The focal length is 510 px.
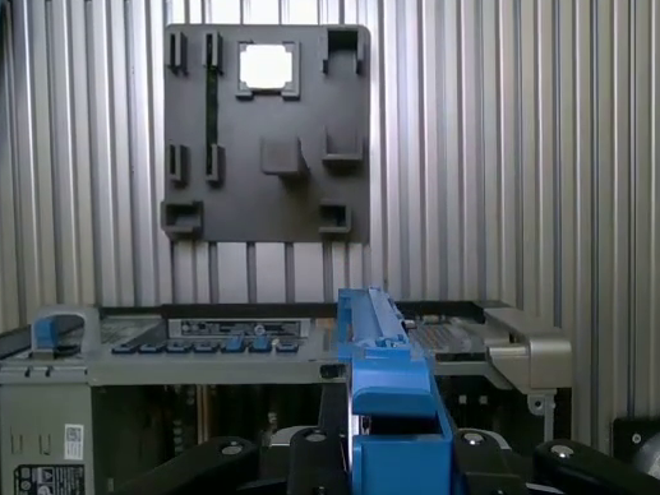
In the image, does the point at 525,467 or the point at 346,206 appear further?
the point at 346,206

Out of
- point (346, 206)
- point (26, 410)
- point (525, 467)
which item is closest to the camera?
point (525, 467)

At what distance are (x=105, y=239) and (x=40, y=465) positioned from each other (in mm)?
226

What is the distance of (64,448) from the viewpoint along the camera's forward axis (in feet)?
1.18

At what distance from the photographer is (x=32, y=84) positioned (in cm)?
51.0

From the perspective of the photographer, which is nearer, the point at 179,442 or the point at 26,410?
the point at 26,410

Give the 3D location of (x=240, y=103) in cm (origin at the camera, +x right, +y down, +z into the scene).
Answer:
(-8.8, -14.2, 50.2)

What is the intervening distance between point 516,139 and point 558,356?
249 mm

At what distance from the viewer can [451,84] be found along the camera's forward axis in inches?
20.16

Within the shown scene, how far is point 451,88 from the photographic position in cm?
51.2

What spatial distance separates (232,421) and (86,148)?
31.3cm

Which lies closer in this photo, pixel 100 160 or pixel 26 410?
pixel 26 410

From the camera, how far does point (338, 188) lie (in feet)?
1.66

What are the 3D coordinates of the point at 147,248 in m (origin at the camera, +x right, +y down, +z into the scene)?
(-0.185, 0.001, 0.514)

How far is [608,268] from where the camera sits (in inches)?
20.39

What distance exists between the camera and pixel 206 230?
50.9 cm

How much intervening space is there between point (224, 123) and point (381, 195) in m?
0.17

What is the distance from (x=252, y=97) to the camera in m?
0.50

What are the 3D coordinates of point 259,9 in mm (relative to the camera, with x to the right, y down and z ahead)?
(-71, -240, 508)

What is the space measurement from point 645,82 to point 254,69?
0.40 metres

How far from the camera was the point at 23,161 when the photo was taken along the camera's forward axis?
51.1 centimetres

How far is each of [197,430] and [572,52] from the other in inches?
21.30

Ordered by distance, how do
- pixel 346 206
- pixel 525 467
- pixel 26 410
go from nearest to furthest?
pixel 525 467
pixel 26 410
pixel 346 206
